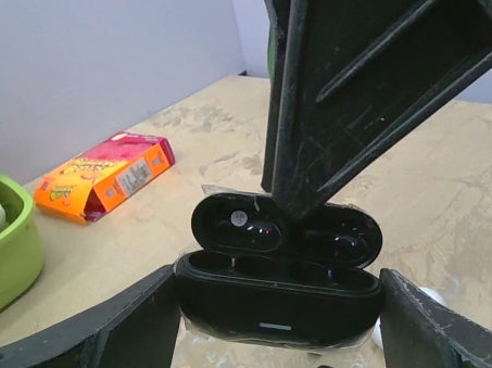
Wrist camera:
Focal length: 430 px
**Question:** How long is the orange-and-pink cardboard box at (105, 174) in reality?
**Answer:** 18.3 cm

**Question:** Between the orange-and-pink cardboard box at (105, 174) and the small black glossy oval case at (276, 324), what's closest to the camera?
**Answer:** the small black glossy oval case

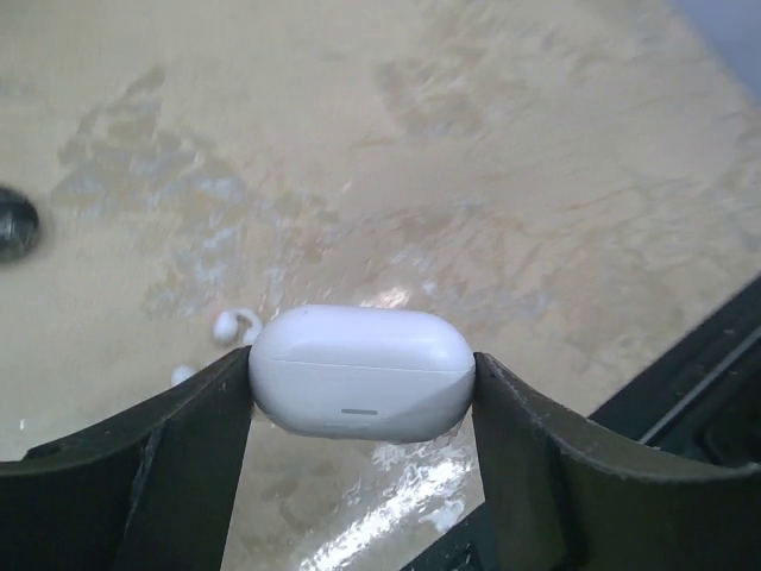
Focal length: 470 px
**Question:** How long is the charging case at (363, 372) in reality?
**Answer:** 6.3 cm

